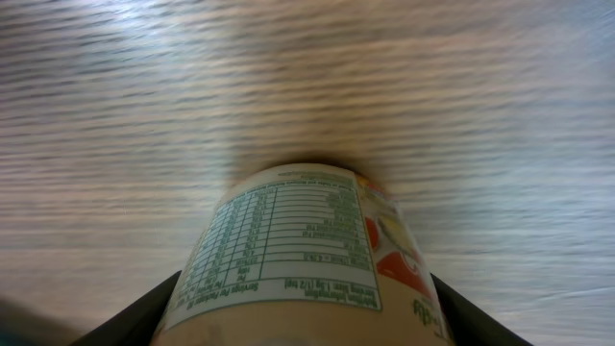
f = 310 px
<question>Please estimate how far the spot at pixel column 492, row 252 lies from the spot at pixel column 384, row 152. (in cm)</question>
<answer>around 6 centimeters</answer>
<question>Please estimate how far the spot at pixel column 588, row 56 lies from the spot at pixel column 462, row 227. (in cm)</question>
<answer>around 6 centimeters</answer>
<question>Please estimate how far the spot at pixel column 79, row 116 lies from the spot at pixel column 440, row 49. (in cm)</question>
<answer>around 11 centimeters</answer>
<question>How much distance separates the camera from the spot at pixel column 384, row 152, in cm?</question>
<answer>around 9 centimeters</answer>
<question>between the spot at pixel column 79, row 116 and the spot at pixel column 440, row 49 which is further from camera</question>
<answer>the spot at pixel column 79, row 116</answer>
